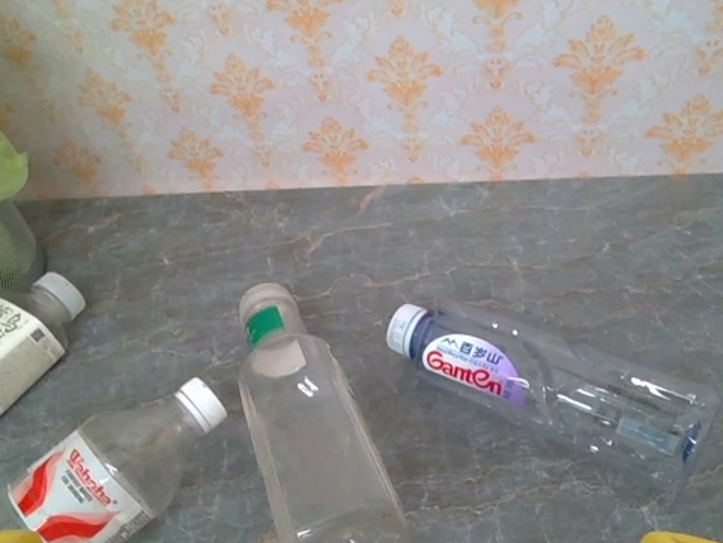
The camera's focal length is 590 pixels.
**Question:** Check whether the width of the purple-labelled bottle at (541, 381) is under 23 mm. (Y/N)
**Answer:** N

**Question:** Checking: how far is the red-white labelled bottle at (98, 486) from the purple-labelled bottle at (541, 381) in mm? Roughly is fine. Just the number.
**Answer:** 242

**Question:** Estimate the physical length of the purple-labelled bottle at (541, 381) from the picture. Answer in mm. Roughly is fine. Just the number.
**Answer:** 177

